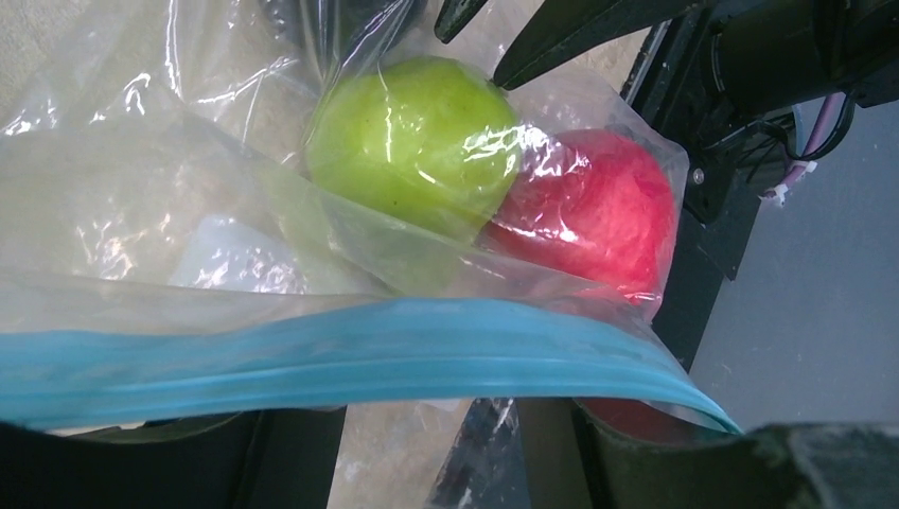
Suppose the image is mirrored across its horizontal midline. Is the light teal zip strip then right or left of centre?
Left
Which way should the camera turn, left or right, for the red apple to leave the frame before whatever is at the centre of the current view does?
Left
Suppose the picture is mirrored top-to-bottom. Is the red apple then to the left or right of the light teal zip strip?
Right
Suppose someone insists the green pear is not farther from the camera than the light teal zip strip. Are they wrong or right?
Wrong
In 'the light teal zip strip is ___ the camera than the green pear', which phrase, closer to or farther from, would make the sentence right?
Closer to
